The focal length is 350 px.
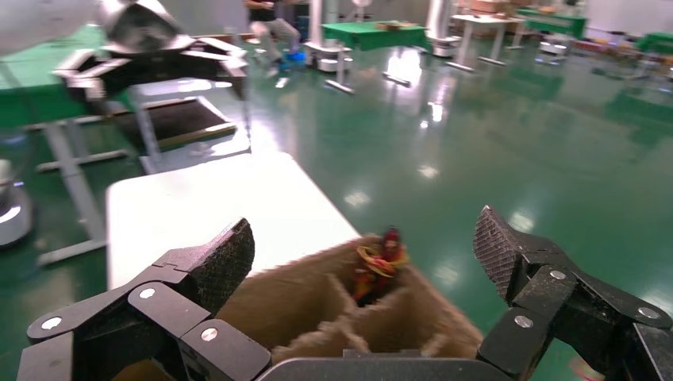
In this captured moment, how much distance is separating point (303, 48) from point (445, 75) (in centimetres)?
190.3

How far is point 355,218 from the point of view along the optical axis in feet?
6.570

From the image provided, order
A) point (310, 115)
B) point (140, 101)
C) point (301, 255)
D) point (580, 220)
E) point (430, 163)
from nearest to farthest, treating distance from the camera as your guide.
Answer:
point (301, 255), point (140, 101), point (580, 220), point (430, 163), point (310, 115)

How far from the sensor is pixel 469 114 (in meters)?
3.320

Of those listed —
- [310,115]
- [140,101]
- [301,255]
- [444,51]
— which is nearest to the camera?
[301,255]

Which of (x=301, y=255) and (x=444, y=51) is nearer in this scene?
(x=301, y=255)

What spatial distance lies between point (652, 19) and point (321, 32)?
17.638ft

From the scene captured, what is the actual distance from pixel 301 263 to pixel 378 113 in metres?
2.999

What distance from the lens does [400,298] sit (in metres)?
0.455

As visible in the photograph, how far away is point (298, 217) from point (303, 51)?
415.0 centimetres

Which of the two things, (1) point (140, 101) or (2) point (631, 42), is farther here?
(2) point (631, 42)

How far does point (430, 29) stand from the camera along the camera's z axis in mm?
5257

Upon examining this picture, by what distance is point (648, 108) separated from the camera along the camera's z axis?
366.0cm

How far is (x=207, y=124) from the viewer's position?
1.830 meters

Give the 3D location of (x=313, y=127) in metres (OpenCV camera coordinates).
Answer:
(-0.219, -0.583, 3.013)

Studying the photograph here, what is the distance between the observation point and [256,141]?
2801mm

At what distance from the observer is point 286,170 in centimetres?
118.9

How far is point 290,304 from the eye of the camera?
18.89 inches

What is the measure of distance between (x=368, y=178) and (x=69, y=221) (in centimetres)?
170.6

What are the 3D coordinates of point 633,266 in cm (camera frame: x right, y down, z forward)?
(146.4, 35.7, 170.4)

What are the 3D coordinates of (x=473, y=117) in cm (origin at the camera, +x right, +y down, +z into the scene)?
(127.2, -72.6, 327.2)

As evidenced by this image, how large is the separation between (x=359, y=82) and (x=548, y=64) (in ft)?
10.236
